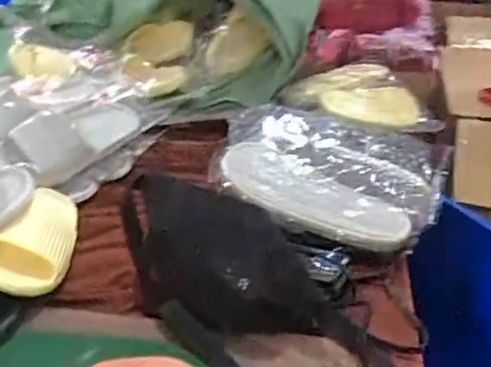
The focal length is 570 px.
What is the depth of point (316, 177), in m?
0.815
